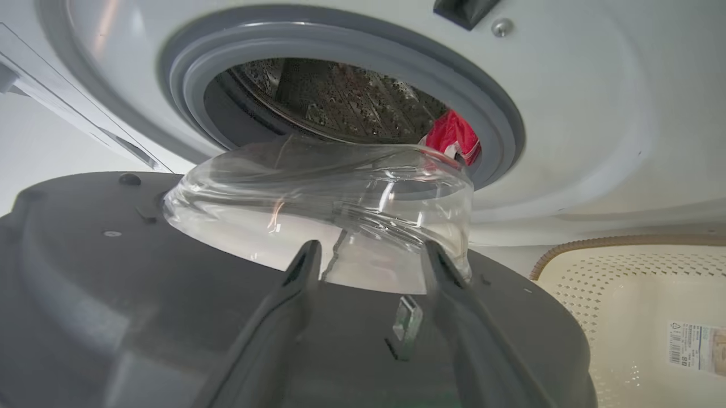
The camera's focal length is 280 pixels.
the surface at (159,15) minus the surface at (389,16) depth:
2.5 centimetres
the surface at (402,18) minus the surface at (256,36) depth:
-2.7 centimetres
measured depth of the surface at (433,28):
13.7 centimetres
